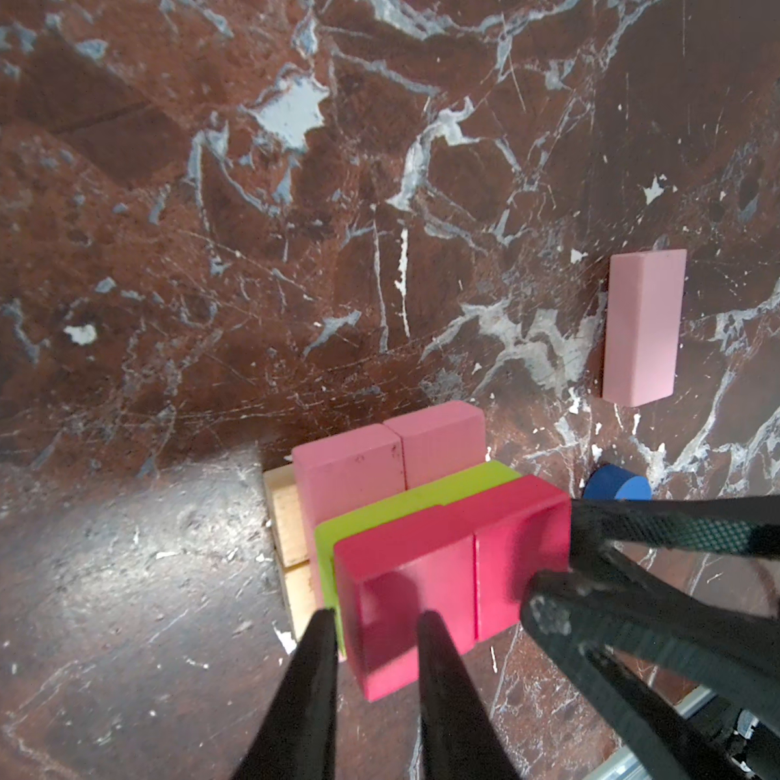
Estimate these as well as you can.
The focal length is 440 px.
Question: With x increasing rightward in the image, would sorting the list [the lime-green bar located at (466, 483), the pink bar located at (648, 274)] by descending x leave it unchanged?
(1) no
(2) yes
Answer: (1)

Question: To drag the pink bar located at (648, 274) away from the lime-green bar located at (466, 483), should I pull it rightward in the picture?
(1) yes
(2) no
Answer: (1)

